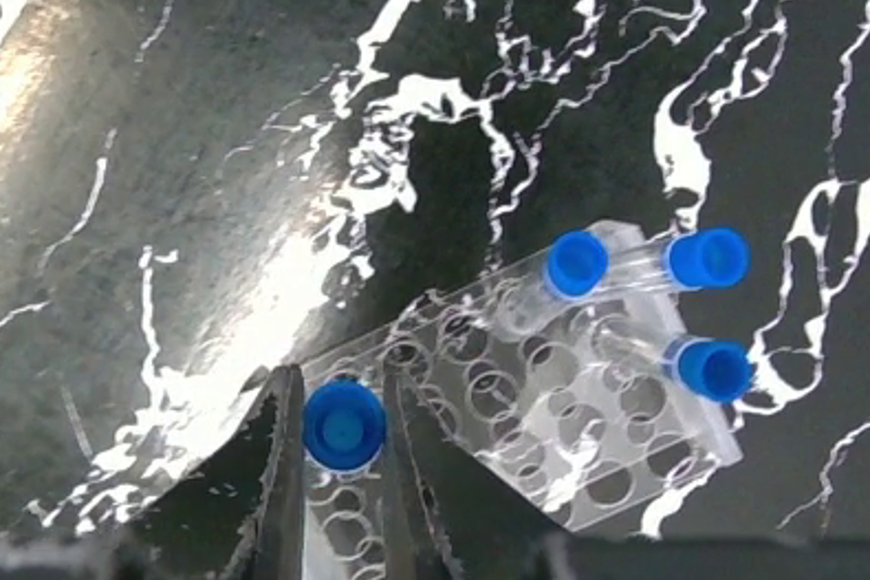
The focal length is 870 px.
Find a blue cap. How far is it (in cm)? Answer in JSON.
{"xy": [342, 415], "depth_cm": 13.2}
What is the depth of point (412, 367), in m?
0.278
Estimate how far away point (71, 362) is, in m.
0.285
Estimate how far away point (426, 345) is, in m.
0.278
